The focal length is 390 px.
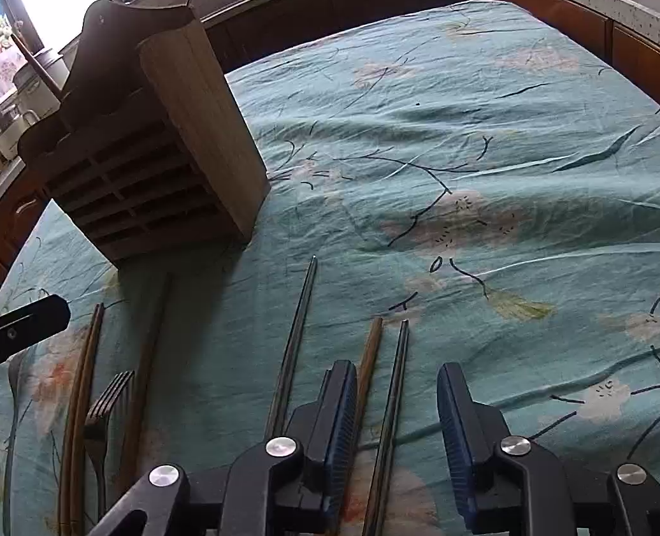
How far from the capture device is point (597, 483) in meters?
0.058

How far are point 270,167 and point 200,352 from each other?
0.506ft

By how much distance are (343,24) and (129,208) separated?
1.125 metres

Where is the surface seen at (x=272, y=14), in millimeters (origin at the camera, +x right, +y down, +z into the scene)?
(-211, -793, 1051)

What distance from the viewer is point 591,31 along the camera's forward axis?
32.0 cm

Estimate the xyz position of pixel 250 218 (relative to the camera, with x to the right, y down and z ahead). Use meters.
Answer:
(-0.052, -0.031, 0.249)

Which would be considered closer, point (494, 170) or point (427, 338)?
point (427, 338)

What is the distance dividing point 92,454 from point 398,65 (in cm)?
40.0

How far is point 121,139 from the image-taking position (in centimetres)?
19.2

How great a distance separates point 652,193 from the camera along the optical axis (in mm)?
148

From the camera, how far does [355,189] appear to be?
233mm

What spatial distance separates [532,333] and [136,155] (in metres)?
0.221

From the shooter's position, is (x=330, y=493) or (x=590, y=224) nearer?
(x=330, y=493)

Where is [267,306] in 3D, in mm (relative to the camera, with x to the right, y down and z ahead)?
(-32, 20, 201)

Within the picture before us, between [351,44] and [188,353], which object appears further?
[351,44]

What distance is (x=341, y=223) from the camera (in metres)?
0.218

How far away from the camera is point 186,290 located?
9.27 inches

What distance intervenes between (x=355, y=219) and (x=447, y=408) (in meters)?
0.137

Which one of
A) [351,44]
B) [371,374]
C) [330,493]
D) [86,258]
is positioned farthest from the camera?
[351,44]

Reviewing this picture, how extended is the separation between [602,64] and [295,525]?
1.245 feet

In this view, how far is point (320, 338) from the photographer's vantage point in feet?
0.580

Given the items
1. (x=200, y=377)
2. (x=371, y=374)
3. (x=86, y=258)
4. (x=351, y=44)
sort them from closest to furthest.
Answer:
(x=371, y=374) → (x=200, y=377) → (x=86, y=258) → (x=351, y=44)

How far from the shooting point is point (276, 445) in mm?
78
